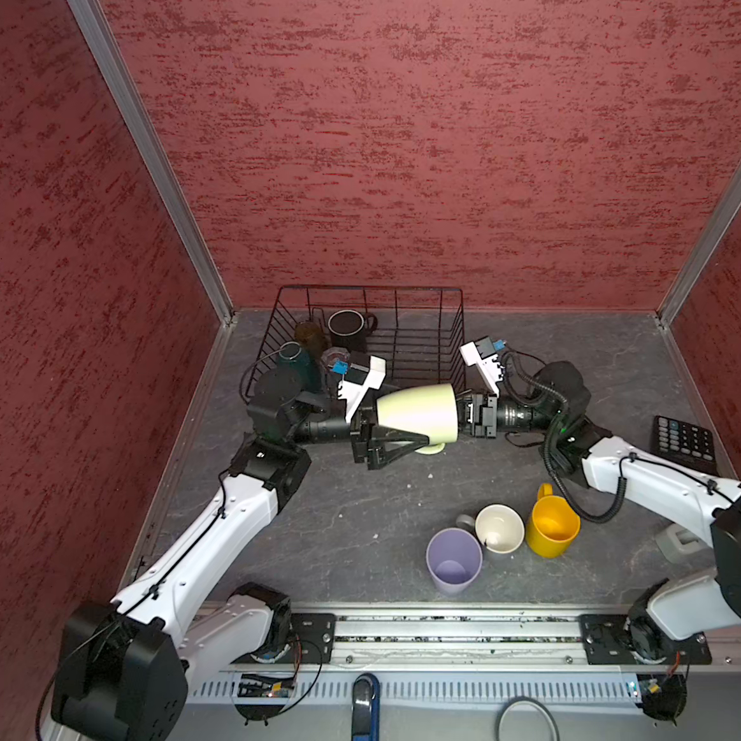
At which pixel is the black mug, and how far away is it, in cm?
(349, 328), 104.3 cm
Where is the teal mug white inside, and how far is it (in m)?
(292, 357), 0.957 m
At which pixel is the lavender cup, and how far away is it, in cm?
(453, 559), 83.1 cm
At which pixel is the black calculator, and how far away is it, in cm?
(692, 444), 97.3 cm
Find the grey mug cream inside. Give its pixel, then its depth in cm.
(501, 527), 85.9 cm
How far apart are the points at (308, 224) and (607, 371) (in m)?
0.795
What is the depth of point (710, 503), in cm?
47.2
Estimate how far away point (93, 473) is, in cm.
77.7
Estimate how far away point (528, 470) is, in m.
0.953
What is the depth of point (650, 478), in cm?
54.3
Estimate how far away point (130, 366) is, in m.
0.876
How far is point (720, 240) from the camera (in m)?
1.066
